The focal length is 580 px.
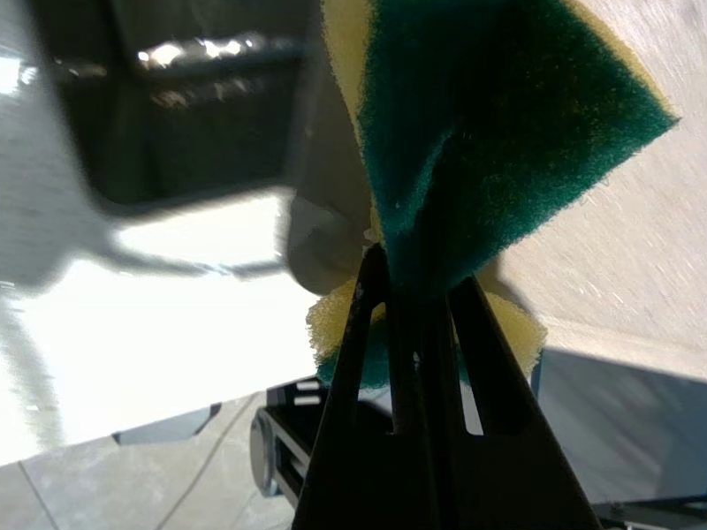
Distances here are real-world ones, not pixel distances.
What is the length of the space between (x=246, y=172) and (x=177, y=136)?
28 millimetres

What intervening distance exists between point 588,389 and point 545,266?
1.829 ft

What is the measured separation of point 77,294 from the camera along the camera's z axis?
222 millimetres

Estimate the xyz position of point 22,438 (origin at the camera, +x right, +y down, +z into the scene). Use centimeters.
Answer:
(-14.0, 7.3, 24.2)

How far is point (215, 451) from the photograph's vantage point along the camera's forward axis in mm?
1233

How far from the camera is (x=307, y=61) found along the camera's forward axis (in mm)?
221

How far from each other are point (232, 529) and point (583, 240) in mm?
1286

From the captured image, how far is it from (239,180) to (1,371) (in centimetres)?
12.0

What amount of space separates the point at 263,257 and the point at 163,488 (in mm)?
1153

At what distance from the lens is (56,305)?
8.71 inches

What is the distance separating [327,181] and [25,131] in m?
0.108

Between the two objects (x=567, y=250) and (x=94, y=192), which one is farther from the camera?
(x=567, y=250)

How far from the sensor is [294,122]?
0.225 m

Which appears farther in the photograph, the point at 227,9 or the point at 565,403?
the point at 565,403

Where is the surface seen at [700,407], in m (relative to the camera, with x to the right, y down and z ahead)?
(0.365, 0.150, 0.595)

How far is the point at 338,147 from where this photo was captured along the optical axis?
0.233 metres

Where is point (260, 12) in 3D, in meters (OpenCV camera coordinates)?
(-0.034, -0.091, 0.211)

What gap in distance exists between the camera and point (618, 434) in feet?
2.398

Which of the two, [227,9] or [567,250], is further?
[567,250]

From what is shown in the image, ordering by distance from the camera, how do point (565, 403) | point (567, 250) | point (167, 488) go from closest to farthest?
1. point (567, 250)
2. point (565, 403)
3. point (167, 488)

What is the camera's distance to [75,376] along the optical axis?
237 millimetres

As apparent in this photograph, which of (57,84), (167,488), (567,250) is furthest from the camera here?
(167,488)

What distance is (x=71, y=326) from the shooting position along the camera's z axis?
227mm
